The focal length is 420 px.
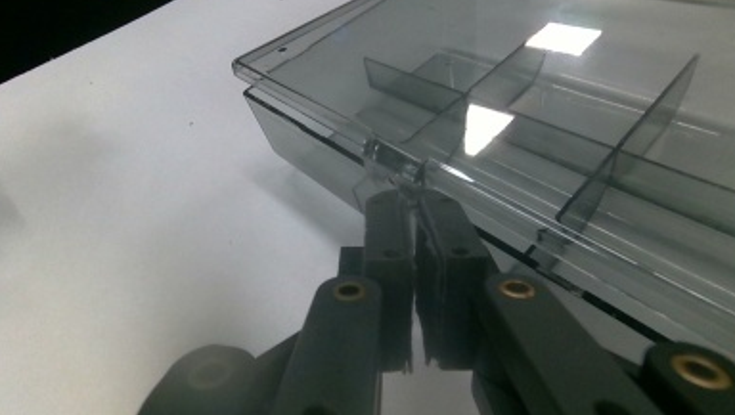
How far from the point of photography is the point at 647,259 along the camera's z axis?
5.02 inches

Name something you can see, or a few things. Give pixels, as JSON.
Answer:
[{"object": "smoky transparent plastic compartment box", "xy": [580, 94]}]

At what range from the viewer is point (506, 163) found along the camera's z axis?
163 mm

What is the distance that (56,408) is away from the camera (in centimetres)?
14.3

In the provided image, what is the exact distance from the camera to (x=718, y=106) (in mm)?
158

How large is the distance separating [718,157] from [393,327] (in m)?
0.144

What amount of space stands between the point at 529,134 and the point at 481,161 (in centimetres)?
2.2

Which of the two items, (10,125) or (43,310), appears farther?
(10,125)

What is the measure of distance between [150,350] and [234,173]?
0.291ft

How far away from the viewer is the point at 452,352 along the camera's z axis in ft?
0.255

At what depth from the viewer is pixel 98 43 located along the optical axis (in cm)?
37.3

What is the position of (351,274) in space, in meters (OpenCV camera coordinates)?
(-0.003, 0.013, 0.080)

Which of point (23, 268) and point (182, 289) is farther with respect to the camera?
point (23, 268)

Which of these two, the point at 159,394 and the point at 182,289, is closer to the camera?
the point at 159,394

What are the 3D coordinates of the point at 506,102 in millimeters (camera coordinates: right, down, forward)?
(62, -47, 185)

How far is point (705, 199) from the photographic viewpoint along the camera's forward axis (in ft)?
0.386

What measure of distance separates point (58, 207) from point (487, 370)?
0.782ft

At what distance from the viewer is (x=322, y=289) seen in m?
0.070
